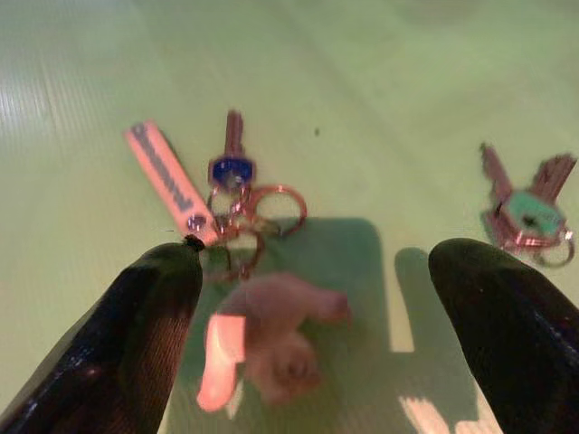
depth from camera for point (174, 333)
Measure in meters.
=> 0.079 meters
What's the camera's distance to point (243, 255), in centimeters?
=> 14.7 centimeters
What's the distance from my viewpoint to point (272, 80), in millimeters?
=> 205 millimeters
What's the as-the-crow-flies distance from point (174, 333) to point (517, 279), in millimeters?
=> 71 millimeters
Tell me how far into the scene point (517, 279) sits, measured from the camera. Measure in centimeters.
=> 7.2 centimeters
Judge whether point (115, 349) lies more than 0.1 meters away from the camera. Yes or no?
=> no
